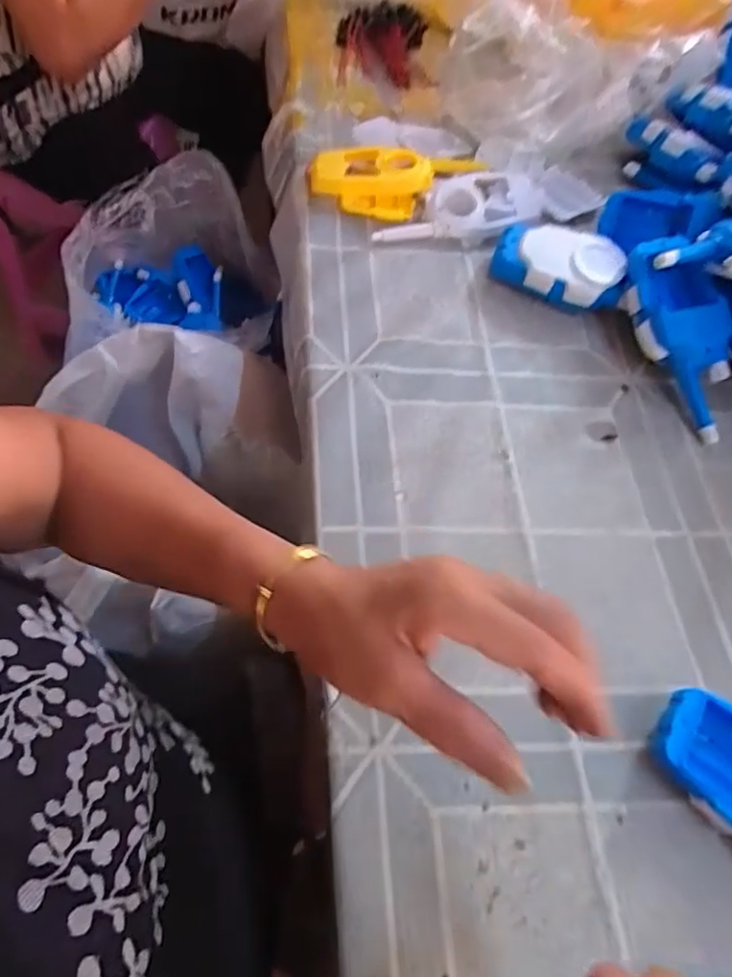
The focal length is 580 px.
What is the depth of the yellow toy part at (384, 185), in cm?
54.3
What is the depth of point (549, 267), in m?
0.476
